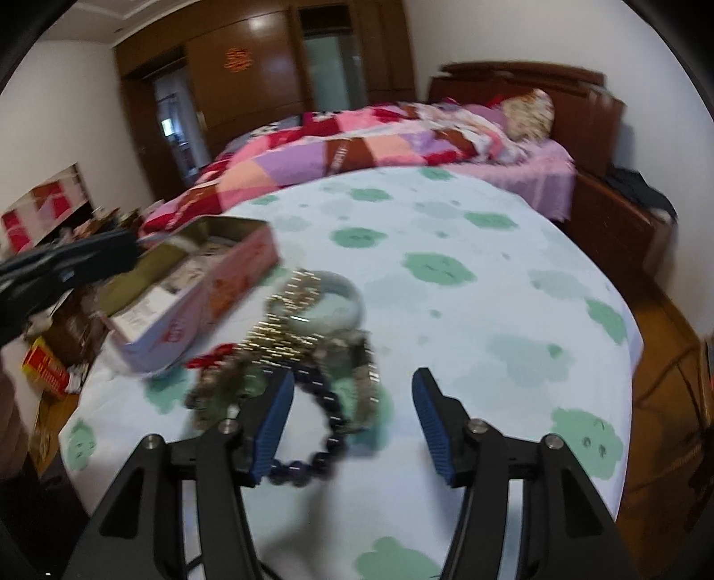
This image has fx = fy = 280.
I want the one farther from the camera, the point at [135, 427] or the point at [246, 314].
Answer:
point at [246, 314]
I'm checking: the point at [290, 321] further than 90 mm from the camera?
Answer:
Yes
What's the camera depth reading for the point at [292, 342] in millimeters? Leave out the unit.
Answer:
194
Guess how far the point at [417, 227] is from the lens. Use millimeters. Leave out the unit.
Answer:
306
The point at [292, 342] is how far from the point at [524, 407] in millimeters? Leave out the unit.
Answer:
164
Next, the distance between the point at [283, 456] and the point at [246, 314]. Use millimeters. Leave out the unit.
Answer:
141
